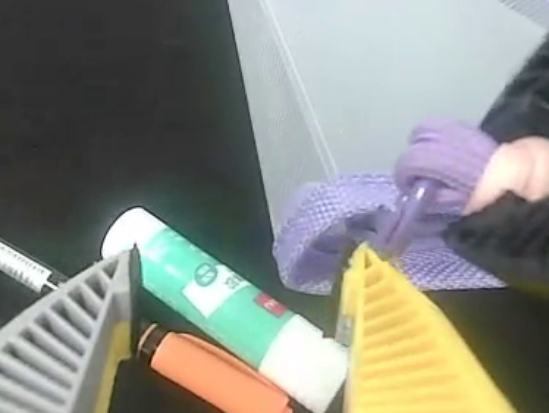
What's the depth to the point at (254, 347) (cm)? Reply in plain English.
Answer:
Along the camera's viewing axis, the point at (254, 347) is 19.9 cm out.
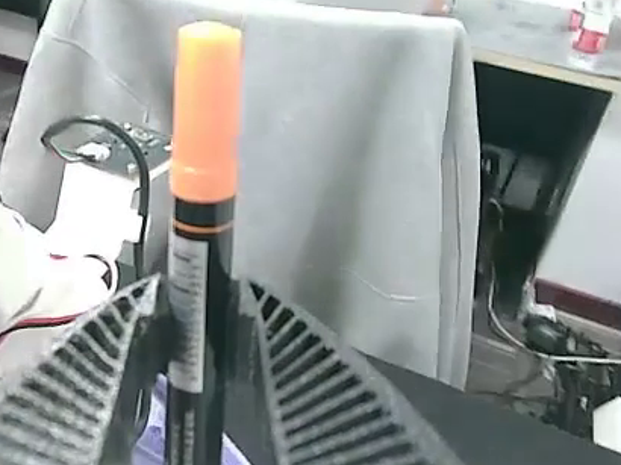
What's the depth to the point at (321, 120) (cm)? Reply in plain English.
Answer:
Along the camera's viewing axis, the point at (321, 120) is 71.9 cm out.
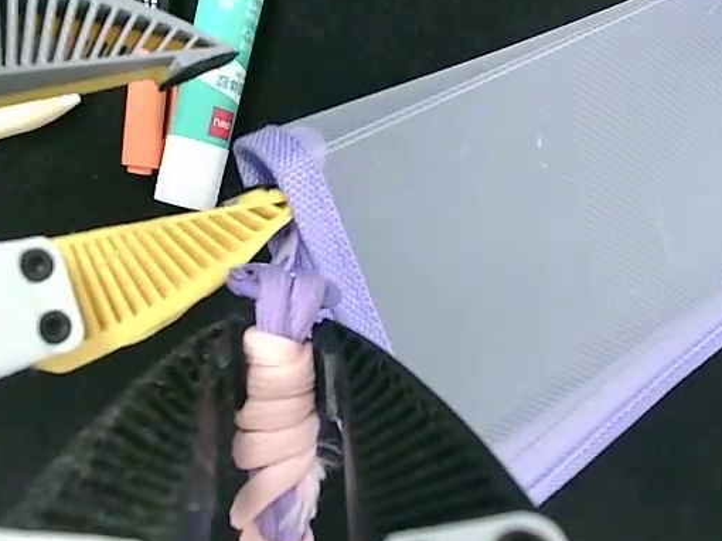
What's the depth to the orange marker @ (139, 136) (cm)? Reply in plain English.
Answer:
Along the camera's viewing axis, the orange marker @ (139, 136) is 19.9 cm out.
